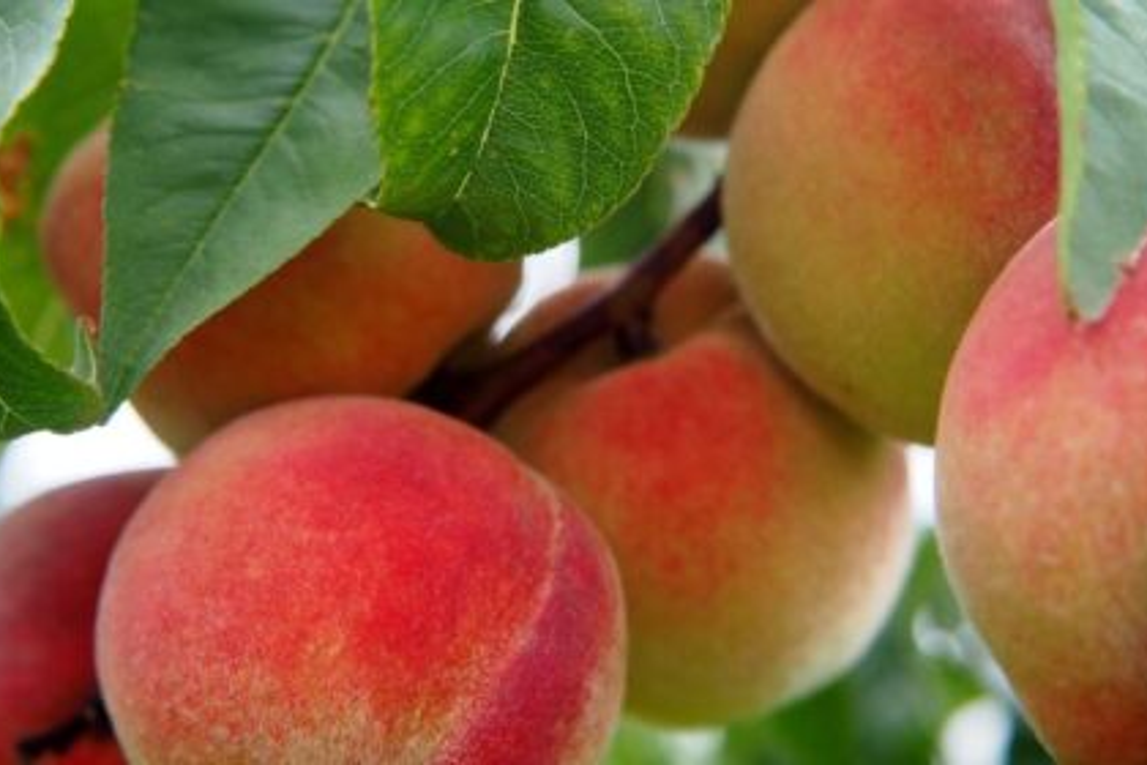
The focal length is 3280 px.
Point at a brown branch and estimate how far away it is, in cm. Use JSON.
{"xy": [577, 329], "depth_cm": 50.7}
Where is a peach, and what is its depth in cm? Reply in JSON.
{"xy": [296, 312], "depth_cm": 46.7}
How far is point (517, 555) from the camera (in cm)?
42.8
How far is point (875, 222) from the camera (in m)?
0.45
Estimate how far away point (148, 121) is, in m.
0.41
